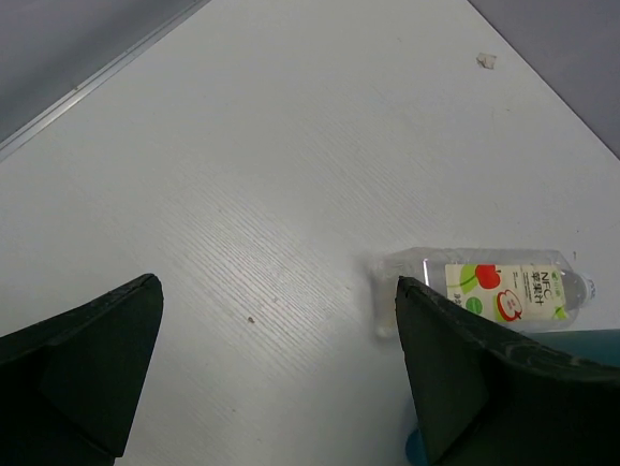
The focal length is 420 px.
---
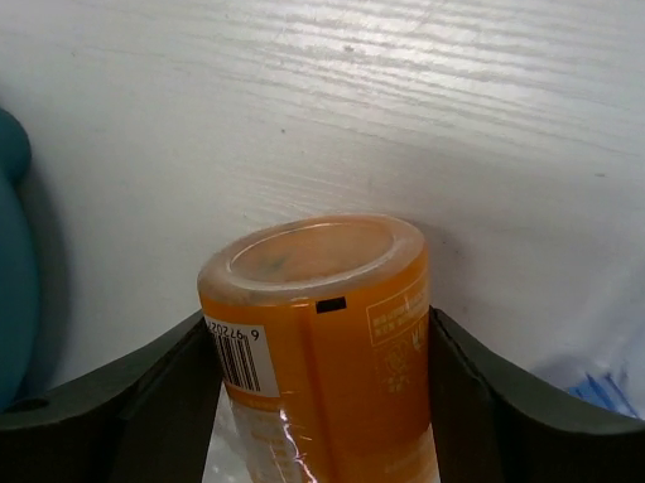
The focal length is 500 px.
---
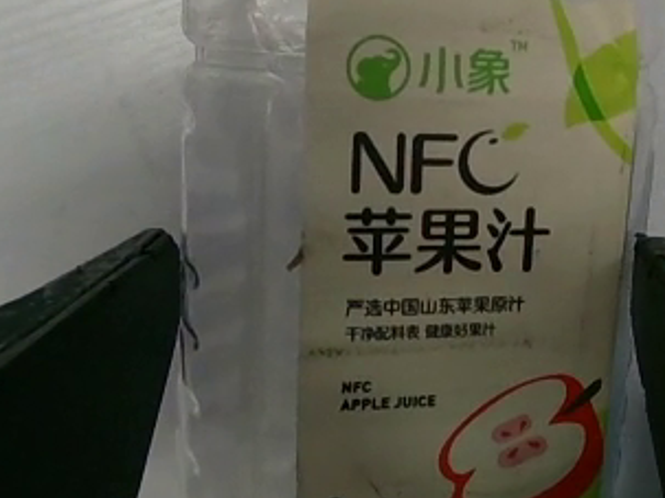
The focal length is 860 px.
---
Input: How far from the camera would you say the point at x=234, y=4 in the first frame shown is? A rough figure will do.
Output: 443 millimeters
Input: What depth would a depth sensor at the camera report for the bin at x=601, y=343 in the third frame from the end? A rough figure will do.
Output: 287 millimeters
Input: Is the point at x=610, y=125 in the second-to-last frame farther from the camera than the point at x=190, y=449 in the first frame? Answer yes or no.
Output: No
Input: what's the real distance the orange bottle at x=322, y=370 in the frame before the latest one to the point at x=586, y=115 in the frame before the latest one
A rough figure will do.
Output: 128 millimeters
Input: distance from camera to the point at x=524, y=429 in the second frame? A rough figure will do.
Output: 63 millimeters
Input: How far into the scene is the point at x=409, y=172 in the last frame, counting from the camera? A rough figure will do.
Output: 124 millimeters
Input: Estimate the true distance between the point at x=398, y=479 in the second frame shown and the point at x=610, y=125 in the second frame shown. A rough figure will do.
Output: 135 millimeters
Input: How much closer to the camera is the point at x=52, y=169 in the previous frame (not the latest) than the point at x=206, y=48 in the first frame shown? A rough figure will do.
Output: 211 millimeters
